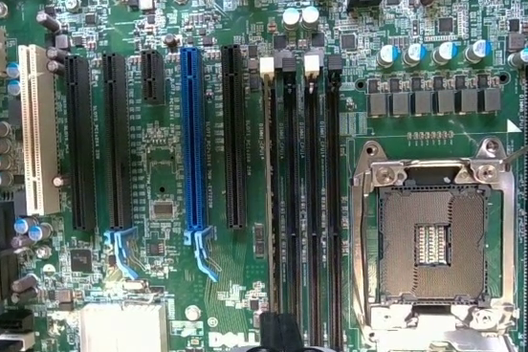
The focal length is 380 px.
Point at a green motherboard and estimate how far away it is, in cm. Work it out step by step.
Location: (304, 234)
Endpoints: (55, 177), (526, 177)
Size in pixels = 526 − 55 = 471 px
True size ≈ 23.4 cm
Distance = focal length × true size / size in pixels = 380 × 23.4 / 471 = 18.9 cm
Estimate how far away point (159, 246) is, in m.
0.201
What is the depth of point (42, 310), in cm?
21.0
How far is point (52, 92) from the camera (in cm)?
19.8
